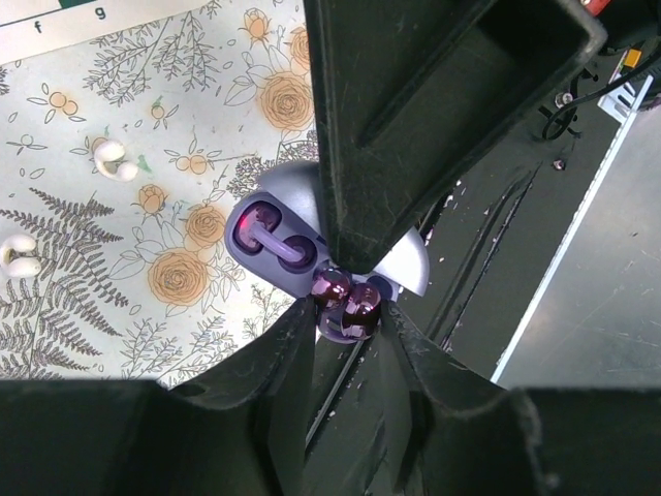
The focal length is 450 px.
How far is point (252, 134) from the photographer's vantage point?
0.318 metres

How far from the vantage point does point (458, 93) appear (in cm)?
10.5

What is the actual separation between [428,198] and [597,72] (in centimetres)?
36.0

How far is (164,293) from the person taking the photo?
31.6 centimetres

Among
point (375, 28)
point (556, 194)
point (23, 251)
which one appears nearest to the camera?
point (375, 28)

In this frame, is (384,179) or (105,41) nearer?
(384,179)

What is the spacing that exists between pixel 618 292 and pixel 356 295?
15.23 inches

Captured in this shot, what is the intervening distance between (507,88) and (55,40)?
0.292 m

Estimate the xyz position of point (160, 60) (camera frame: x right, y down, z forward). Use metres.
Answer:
(-0.112, -0.124, 0.299)

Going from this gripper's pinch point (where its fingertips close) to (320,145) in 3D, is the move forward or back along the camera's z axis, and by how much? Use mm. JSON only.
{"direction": "back", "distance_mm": 38}

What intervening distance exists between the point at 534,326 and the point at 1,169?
0.423 metres

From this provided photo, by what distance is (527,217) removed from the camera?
0.378 meters

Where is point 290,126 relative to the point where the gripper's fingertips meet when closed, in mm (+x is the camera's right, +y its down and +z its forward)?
(-34, -108, 175)

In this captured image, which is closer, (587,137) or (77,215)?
(77,215)

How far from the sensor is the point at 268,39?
31.4cm

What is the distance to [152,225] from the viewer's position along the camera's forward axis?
1.013 ft

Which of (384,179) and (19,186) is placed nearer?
(384,179)

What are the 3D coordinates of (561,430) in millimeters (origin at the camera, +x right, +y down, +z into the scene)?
(17, 13, 31)

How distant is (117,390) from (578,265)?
1.443 ft

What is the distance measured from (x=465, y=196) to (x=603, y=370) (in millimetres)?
235

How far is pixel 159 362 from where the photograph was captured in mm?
320

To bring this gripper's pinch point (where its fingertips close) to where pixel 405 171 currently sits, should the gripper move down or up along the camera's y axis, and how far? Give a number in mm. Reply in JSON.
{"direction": "up", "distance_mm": 40}

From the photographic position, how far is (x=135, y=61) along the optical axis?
0.295 metres

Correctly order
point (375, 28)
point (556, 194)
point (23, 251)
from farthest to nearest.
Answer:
point (556, 194), point (23, 251), point (375, 28)

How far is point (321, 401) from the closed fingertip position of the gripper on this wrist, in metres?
0.230

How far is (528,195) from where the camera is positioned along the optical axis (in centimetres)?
37.6

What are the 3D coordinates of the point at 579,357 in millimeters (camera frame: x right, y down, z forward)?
(240, 105, 412)
